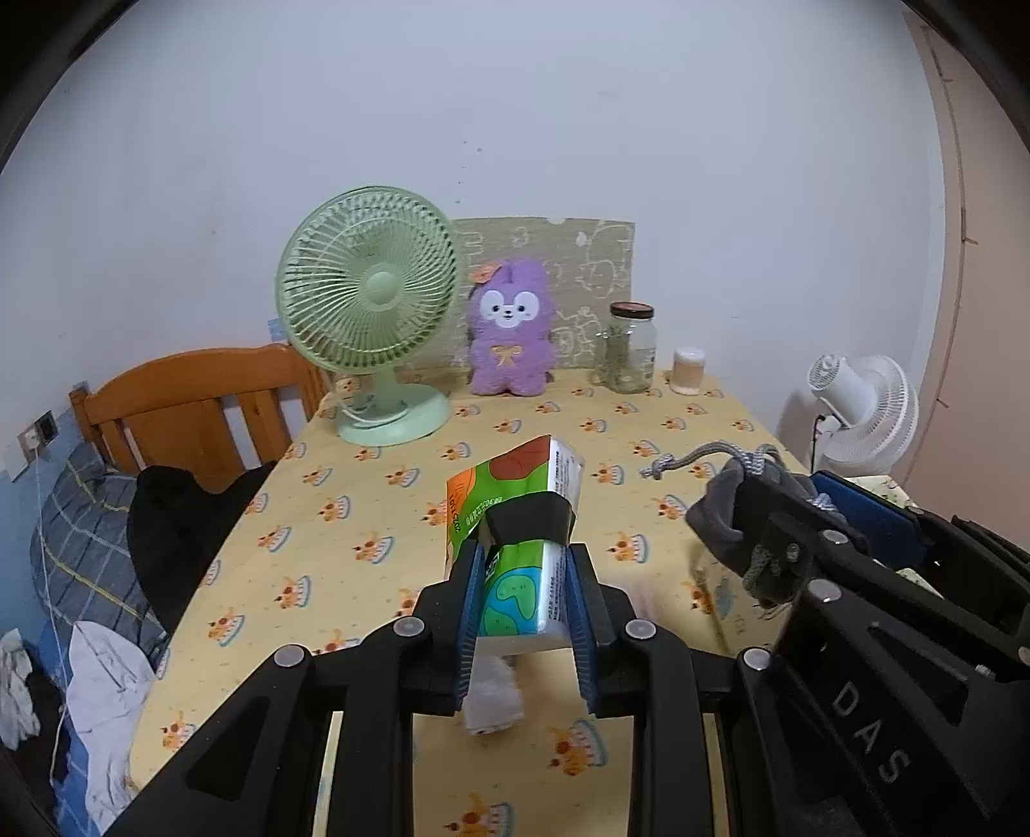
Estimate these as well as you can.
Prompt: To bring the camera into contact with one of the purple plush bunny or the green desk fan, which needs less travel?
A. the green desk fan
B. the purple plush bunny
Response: A

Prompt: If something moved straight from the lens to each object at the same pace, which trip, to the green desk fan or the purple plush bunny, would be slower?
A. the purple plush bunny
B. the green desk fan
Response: A

